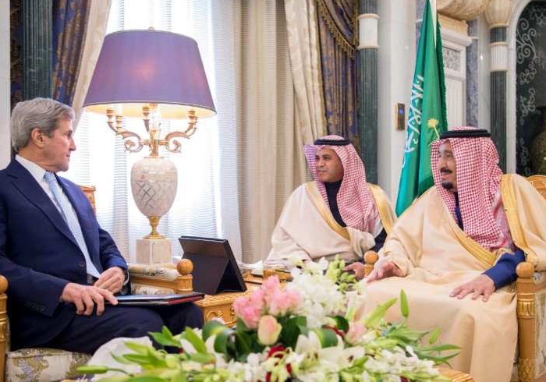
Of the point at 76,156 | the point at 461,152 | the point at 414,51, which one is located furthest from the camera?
the point at 414,51

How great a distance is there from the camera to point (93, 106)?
3.34 m

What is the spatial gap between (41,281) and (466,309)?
1678 millimetres

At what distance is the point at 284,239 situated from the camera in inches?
150

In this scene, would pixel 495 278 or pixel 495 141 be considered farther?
pixel 495 141

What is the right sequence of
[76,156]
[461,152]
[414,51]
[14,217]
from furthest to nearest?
[414,51] > [76,156] > [461,152] > [14,217]

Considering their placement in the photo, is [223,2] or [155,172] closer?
[155,172]

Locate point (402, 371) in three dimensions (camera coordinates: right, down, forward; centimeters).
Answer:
(29, 41, 138)

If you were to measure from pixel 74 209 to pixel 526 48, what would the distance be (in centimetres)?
607

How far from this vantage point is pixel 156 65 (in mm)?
2989

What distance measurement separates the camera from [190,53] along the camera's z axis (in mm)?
3123

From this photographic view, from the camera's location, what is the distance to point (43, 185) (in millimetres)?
2564

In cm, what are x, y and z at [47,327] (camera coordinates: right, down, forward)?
(-83, 50, 228)

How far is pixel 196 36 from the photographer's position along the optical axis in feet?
14.7

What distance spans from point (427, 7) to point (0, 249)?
365cm

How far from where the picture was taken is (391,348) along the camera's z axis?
1.51m

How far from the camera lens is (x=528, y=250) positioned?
276cm

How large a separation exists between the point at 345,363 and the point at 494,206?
205cm

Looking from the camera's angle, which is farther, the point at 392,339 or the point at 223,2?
the point at 223,2

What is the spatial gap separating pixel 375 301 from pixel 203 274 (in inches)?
32.8

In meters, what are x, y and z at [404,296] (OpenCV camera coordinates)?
(0.33, 0.27, 1.56)

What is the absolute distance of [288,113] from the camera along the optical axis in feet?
16.4

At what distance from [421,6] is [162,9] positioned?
2.50 metres
